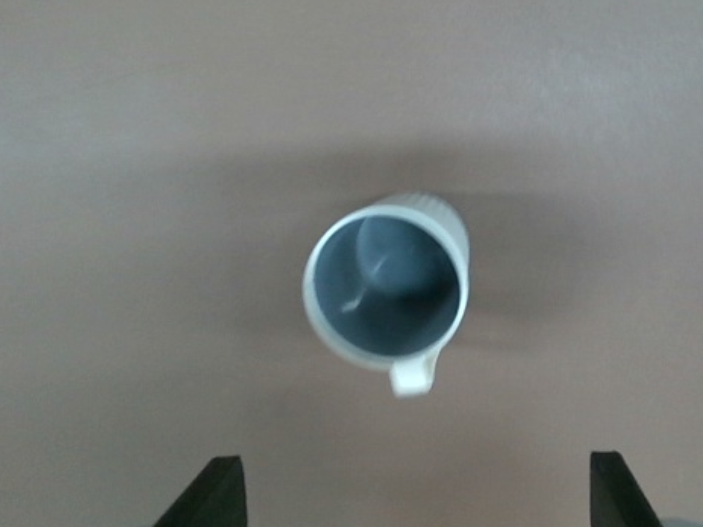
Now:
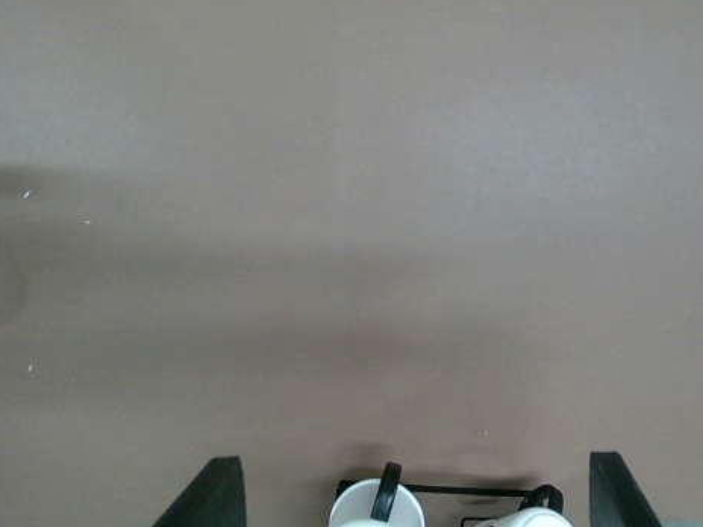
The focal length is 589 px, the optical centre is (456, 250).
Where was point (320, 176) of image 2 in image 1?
[204, 245]
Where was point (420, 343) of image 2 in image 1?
[382, 474]
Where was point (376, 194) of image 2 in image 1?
[290, 266]
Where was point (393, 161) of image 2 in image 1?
[308, 214]
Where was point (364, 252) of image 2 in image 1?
[284, 352]
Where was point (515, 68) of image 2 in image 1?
[488, 46]
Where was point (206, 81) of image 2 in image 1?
[16, 115]
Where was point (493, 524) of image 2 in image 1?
out of view
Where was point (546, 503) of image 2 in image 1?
out of view
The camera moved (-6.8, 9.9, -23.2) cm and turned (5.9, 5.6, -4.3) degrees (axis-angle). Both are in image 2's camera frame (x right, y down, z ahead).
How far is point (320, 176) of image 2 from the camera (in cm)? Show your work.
Same point in image 1: (204, 245)
Lens distortion: small
Corrected for the turn = (204, 245) rotated by (-5.9, -5.6, 4.3) degrees = (131, 285)
Shift in x = 131 − 320 = -189 px
Pixels from centre = 131 − 456 = -325 px
Depth = (focal length × move right − pixels from centre × move ahead) / shift = (589 × (-6.8) − (-325) × (-23.2)) / (-189) = (-4005.2 − 7540) / (-189) = -11545.2 / (-189) = 61.1 cm
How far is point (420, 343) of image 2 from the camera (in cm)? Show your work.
Same point in image 1: (382, 474)
Lens distortion: small
Corrected for the turn = (382, 474) rotated by (-5.9, -5.6, 4.3) degrees = (297, 543)
Shift in y = 543 − 343 = 200 px
Pixels from centre = 543 − 250 = 293 px
Depth = (focal length × move down − pixels from centre × move ahead) / shift = (589 × 9.9 − 293 × (-23.2)) / 200 = (5831.1 − (-6797.6)) / 200 = 12628.7 / 200 = 63.1 cm
